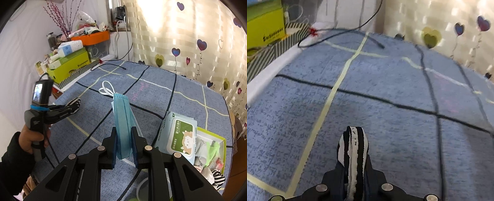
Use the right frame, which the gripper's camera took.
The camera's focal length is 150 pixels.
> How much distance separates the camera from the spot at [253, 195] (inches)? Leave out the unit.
3.3
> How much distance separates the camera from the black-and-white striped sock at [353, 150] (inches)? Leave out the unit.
4.1
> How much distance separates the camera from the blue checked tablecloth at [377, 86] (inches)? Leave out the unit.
9.3
